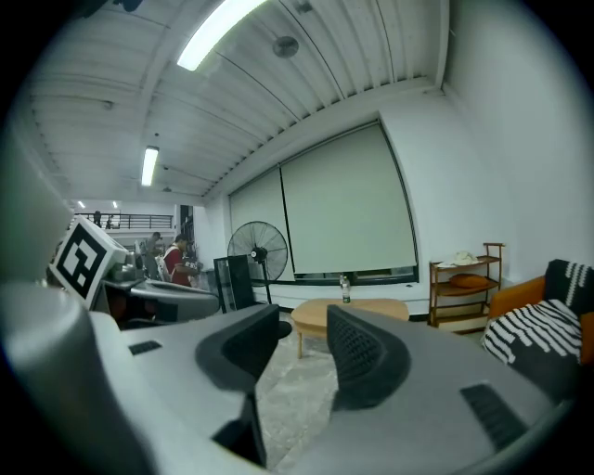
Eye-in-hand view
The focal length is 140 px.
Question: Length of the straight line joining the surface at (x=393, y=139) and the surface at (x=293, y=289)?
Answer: 2.6 m

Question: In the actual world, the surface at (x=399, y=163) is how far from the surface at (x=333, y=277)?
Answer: 1.9 m

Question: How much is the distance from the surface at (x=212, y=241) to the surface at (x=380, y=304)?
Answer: 4.2 m

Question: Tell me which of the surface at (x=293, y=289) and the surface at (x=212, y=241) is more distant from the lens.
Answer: the surface at (x=212, y=241)

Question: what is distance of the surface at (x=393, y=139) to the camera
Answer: 1.3 m

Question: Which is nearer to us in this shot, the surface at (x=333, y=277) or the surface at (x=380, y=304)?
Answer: the surface at (x=380, y=304)

